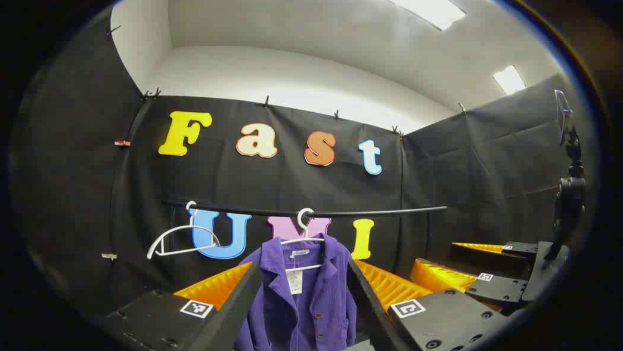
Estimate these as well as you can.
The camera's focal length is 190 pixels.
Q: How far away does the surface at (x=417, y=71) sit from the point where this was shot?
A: ~1.874 m.
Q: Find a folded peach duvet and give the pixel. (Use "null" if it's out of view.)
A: null
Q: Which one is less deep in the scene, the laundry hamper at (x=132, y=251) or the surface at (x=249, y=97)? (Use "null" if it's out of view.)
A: null
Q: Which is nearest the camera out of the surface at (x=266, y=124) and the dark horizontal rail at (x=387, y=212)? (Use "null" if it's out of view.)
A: The dark horizontal rail at (x=387, y=212).
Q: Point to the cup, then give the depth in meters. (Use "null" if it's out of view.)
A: null
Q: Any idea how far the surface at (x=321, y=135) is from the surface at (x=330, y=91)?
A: ~1.016 m.
